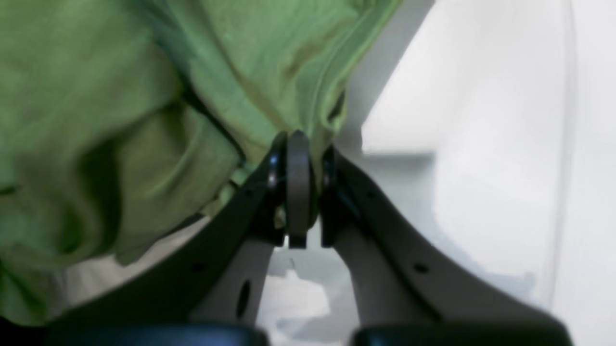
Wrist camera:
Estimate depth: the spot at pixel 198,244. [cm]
6.4 cm.
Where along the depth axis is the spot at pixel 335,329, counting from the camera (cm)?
18.1 cm.
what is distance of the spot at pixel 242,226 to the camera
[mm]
69 mm.
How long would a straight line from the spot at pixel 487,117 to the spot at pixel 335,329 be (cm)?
16.0 cm.
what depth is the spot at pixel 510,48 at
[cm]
11.2 cm.
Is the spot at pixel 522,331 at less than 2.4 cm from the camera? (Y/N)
N.
